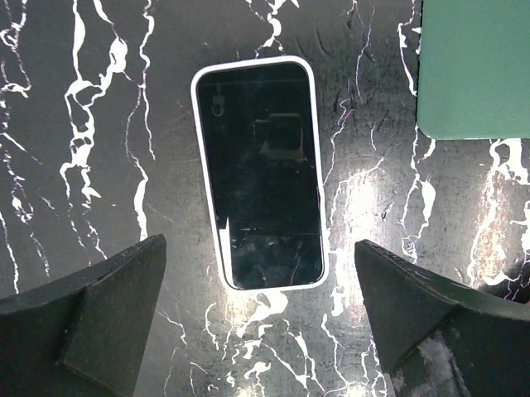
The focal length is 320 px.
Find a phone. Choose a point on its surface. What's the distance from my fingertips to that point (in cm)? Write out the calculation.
Where the fingertips would meet: pixel (262, 243), depth ~ 14.9 cm
Phone: pixel (254, 107), depth ~ 19.9 cm
Forward = object depth - fingertip depth = 19.9 - 14.9 = 5.0 cm
Right of the fingertips ~ -0.5 cm
Down from the fingertips ~ -7.8 cm
Distance = sqrt(forward**2 + right**2 + down**2) = sqrt(5.0**2 + (-0.5)**2 + (-7.8)**2) = 9.3 cm
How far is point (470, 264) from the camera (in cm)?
22.3
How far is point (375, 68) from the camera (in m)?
0.201
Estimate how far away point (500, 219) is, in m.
0.216
